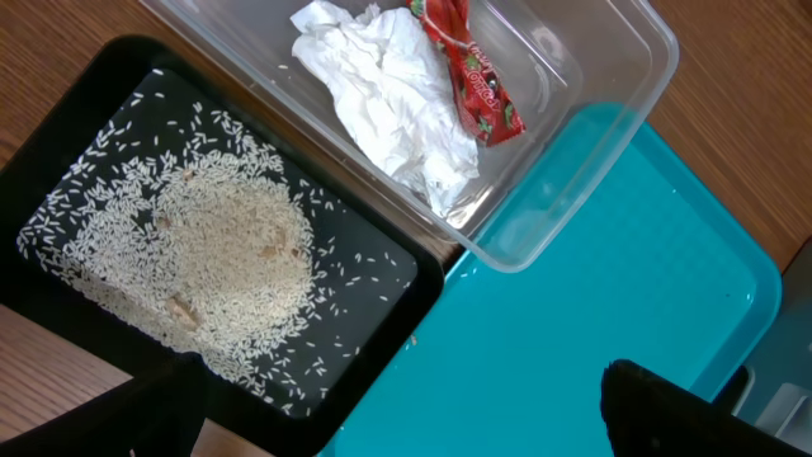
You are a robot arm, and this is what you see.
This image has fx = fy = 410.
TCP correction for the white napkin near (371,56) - 25 millimetres to the left and 54 millimetres up.
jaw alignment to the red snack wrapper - 58 millimetres to the right and 16 millimetres up.
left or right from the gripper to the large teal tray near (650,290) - Right.
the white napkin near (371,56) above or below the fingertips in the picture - Above.
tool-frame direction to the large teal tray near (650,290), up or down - Down.
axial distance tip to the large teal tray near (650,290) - 257 millimetres.
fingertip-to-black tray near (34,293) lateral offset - 260 millimetres to the left.
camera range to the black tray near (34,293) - 284 millimetres.
